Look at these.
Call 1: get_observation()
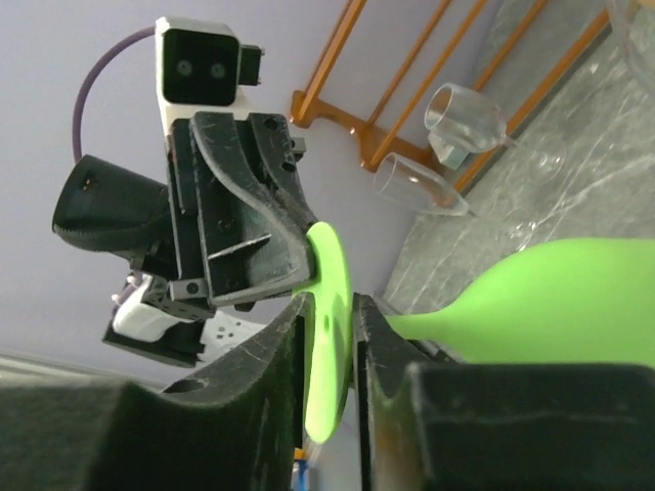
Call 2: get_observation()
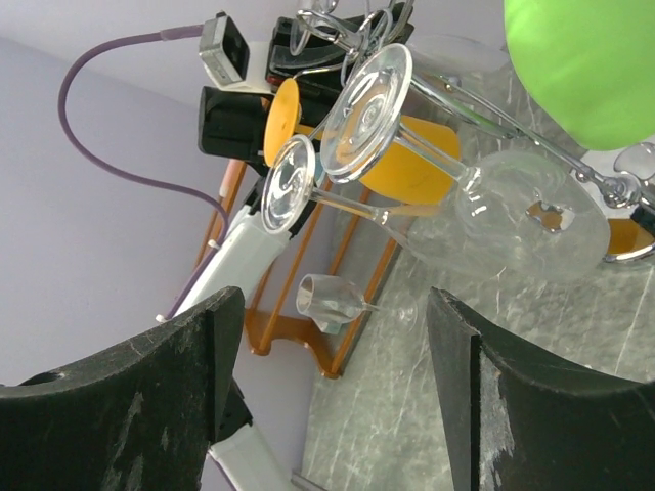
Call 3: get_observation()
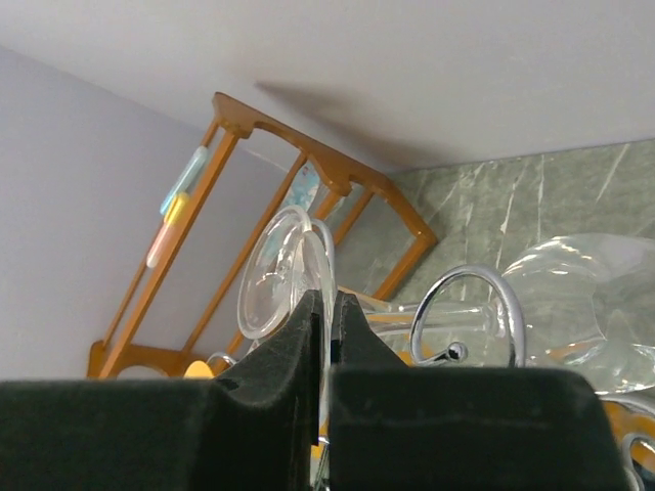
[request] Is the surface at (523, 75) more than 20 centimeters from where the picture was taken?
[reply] yes
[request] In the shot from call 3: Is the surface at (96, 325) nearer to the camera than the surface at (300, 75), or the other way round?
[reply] the surface at (300, 75)
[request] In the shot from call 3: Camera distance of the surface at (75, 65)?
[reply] 68.9 centimeters
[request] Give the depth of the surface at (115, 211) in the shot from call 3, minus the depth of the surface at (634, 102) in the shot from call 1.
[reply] 29.8 centimeters
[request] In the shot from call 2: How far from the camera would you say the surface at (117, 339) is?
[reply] 82.3 centimeters
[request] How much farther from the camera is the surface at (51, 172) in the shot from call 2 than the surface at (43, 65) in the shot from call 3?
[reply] 12.1 centimeters
